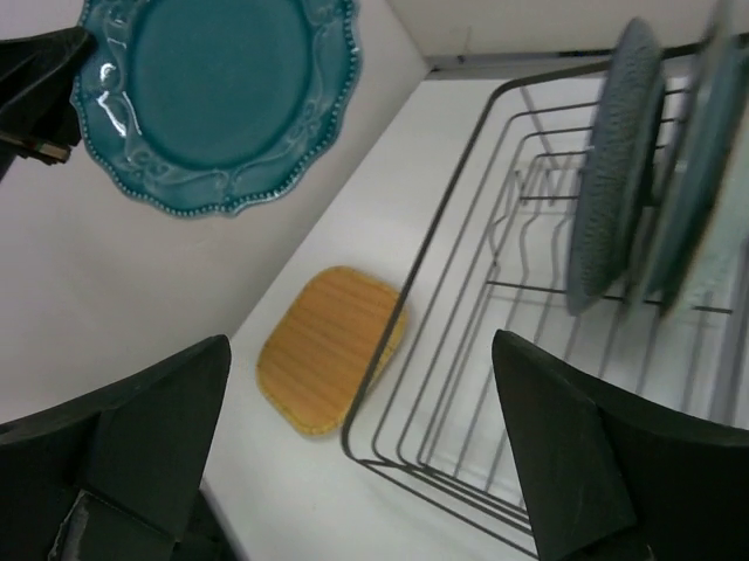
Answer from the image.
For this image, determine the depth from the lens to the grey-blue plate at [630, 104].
26.5 centimetres
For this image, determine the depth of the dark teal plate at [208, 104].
29.6 centimetres
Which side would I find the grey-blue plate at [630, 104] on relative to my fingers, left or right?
Right
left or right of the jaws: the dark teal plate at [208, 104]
Left
